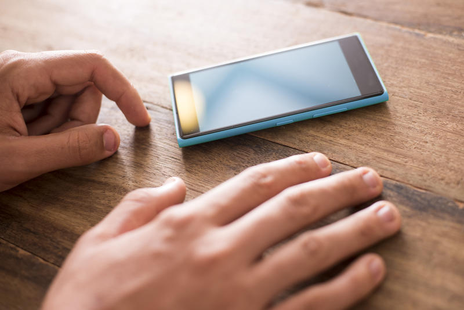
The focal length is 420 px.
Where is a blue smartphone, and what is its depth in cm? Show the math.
Pixel: (274, 89)
Endpoints: (173, 111), (374, 68)
Apparent span = sqrt((374 - 173)^2 + (111 - 68)^2) = 206 px
True span ≈ 12.8 cm
Depth = focal length * true span / apparent span = 420 * 12.8 / 206 = 26.1 cm
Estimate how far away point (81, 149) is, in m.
0.24
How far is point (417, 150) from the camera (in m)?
0.23
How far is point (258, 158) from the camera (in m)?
0.24
